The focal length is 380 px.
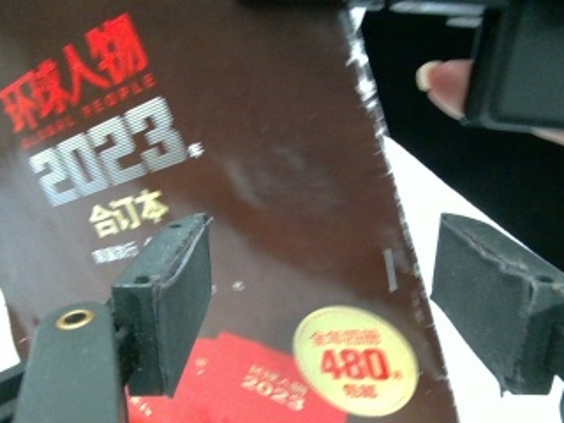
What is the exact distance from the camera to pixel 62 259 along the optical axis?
175mm

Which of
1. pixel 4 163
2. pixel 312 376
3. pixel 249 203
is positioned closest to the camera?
pixel 249 203

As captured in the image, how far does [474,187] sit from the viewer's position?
464 millimetres

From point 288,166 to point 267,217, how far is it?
0.019 metres

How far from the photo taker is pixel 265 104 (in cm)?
9.5

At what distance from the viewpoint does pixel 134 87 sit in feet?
0.363

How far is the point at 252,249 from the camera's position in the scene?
4.70 inches

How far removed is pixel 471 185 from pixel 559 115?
441 mm

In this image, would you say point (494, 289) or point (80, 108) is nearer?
point (494, 289)

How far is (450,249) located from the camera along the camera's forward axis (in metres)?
0.109

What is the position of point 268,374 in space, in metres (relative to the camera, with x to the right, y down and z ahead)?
(-0.005, 0.064, 0.149)

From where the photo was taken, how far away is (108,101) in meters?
0.119

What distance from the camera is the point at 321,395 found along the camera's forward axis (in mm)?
138

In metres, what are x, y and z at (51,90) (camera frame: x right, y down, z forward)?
(-0.077, -0.040, 0.129)

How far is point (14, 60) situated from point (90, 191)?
5.0 cm

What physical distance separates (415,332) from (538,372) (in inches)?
1.11

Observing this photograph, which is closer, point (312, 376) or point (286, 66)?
point (286, 66)
